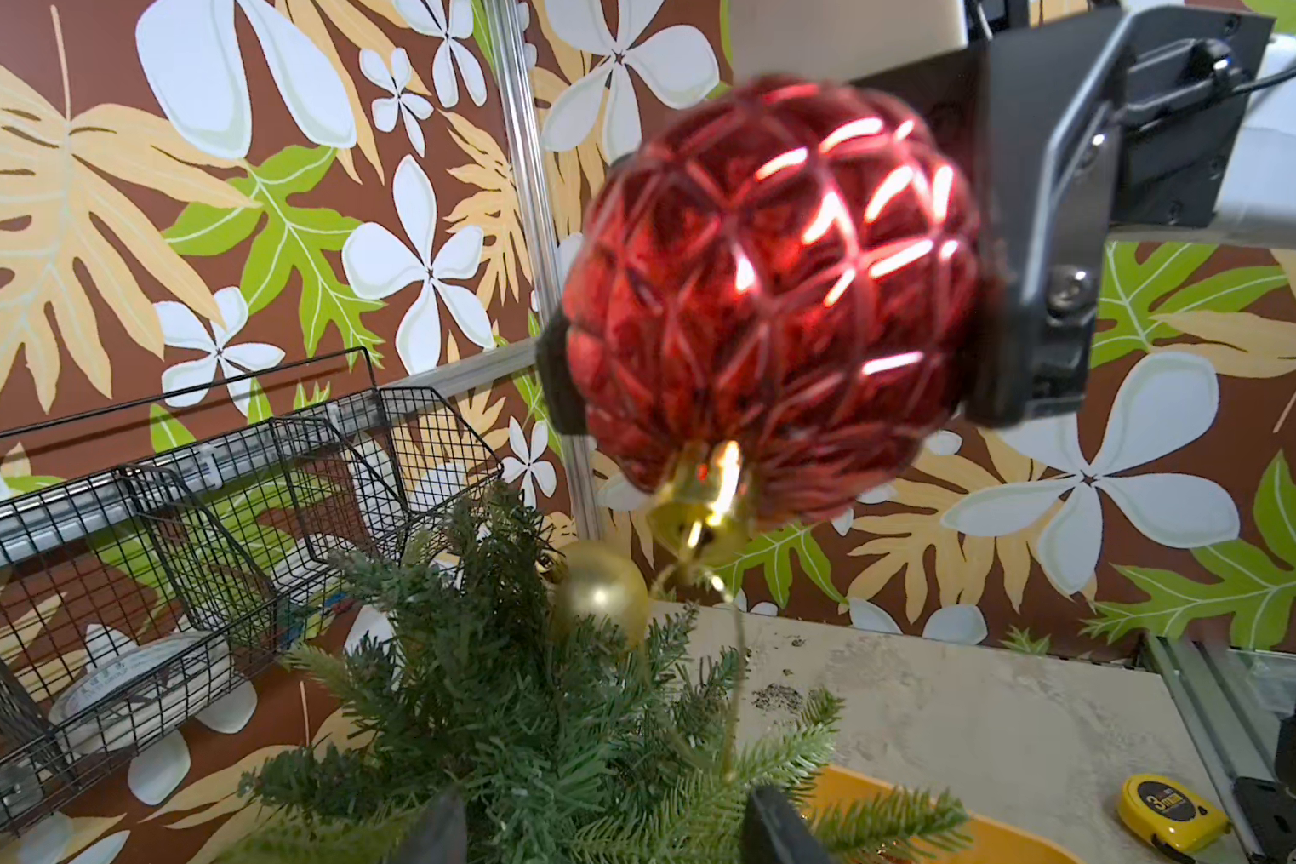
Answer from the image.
<question>If the gold ball seen at (602, 589) gets picked up only if it is not farther from the camera than the faceted red ornament seen at (772, 287), does the gold ball seen at (602, 589) get picked up?
Options: no | yes</question>
<answer>no</answer>
<question>A laser rangefinder at the camera fires one pulse that strikes both the faceted red ornament seen at (772, 287) and the gold ball seen at (602, 589). Does the reflection off the faceted red ornament seen at (772, 287) come back earlier?
Options: no | yes</question>
<answer>yes</answer>
